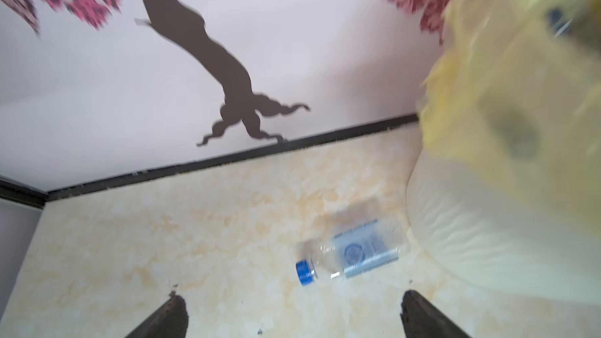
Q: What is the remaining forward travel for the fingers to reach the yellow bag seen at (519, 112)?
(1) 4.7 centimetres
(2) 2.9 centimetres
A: (1) 4.7 centimetres
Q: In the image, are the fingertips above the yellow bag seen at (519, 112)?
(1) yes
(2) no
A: (2) no
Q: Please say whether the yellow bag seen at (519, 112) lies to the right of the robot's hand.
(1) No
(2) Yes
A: (2) Yes
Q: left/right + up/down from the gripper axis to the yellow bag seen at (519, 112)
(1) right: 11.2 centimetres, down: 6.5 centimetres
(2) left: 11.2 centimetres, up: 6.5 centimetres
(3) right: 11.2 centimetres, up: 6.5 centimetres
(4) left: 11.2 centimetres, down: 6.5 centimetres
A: (3) right: 11.2 centimetres, up: 6.5 centimetres
